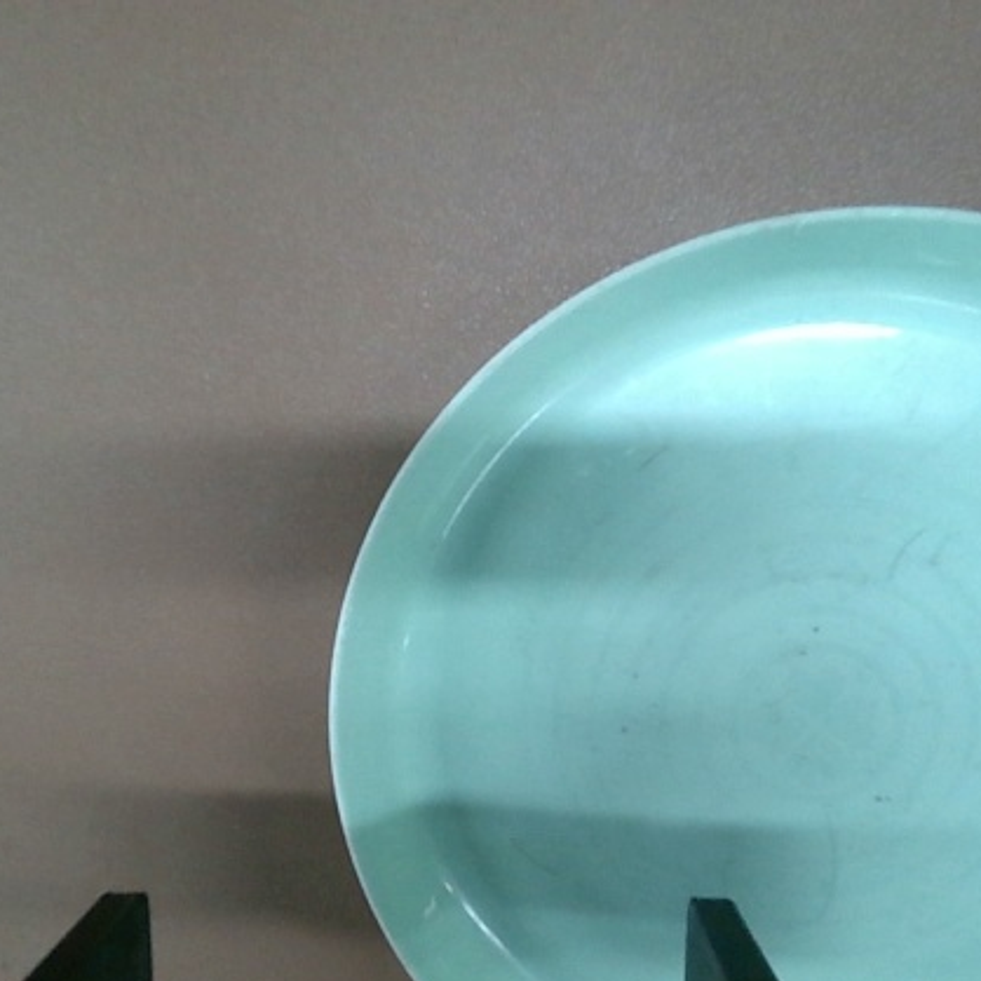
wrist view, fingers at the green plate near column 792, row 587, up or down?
up
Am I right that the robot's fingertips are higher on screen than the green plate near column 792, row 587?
no
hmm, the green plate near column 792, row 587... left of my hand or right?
right
